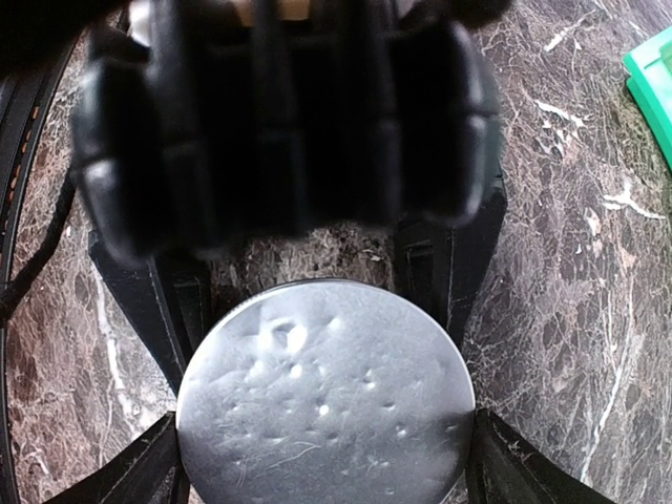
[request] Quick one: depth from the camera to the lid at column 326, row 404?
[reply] 84 millimetres
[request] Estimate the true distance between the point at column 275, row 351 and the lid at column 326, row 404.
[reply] 18 millimetres
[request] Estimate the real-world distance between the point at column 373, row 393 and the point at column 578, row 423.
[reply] 155 millimetres
